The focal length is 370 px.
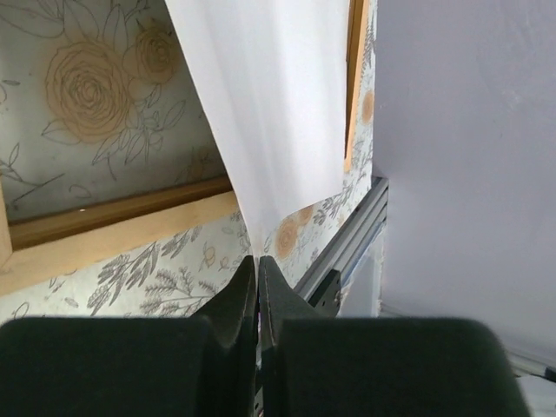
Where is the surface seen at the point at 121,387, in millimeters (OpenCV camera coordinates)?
(-13, 15, 30)

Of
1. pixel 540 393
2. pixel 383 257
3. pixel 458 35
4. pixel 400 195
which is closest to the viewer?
pixel 540 393

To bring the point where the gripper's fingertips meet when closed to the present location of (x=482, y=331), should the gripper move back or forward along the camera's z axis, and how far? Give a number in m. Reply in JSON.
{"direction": "back", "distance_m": 0.114}

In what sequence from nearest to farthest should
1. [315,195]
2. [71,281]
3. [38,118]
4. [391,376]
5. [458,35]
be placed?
[391,376], [38,118], [71,281], [315,195], [458,35]

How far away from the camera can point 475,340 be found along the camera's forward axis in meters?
0.033

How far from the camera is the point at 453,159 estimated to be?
1.778 ft

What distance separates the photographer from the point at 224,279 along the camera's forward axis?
27.2 cm

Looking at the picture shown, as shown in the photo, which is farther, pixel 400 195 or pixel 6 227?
pixel 400 195

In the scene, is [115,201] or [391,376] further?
[115,201]

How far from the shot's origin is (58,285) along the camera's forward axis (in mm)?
161

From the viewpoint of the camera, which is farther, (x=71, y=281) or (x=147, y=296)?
(x=147, y=296)

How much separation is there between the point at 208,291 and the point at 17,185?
146 mm

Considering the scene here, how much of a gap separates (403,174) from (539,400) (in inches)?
13.13

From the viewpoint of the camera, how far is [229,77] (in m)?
0.212

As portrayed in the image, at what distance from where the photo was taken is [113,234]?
0.157 m

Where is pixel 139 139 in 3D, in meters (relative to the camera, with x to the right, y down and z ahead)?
(-0.068, -0.034, 0.181)

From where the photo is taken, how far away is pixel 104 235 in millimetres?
153

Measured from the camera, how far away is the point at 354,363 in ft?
0.104

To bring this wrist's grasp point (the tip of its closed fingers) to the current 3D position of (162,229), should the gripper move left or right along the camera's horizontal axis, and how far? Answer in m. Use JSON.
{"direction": "left", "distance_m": 0.050}

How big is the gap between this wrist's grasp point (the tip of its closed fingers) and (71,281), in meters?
0.090

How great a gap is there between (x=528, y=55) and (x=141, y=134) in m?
0.459

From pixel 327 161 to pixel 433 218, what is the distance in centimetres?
33.7

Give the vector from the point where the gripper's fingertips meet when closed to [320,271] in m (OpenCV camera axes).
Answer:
(0.055, 0.052, 0.280)

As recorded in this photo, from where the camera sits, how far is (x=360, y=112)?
439 millimetres

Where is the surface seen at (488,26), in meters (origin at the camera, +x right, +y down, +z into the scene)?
(0.245, -0.212, 0.441)

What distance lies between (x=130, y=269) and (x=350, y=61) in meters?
0.280

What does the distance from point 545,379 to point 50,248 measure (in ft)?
1.786
